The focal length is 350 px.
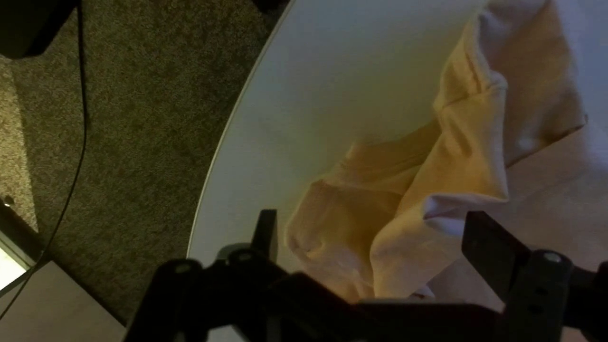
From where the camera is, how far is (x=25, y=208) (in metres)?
1.467

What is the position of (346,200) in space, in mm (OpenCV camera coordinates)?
(29, 19, 247)

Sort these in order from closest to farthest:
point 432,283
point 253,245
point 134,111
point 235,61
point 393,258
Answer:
point 253,245 < point 393,258 < point 432,283 < point 235,61 < point 134,111

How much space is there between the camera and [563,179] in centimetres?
20.1

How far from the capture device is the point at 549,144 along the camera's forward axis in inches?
7.47

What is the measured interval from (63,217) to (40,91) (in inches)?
20.52

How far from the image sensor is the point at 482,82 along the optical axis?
0.178m

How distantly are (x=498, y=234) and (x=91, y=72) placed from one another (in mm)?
1319

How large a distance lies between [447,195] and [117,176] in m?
1.340

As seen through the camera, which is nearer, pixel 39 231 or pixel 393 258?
pixel 393 258

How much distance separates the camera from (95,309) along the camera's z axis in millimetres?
1539

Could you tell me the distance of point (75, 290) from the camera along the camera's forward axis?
5.007 ft

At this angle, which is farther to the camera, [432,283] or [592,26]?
[432,283]

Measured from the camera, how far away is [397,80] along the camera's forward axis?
214 millimetres

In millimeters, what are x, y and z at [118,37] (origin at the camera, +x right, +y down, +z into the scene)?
(-574, -415, 1071)

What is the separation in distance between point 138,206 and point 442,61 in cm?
134.7

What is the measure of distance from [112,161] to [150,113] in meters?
0.271

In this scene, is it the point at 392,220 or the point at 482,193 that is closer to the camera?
the point at 482,193

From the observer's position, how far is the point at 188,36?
3.341ft

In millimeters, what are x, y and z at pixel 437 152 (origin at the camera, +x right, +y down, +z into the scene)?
(80, -12, 211)

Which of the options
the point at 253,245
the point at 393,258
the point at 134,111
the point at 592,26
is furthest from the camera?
the point at 134,111

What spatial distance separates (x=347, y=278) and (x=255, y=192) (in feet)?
0.319

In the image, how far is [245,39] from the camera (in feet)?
3.224
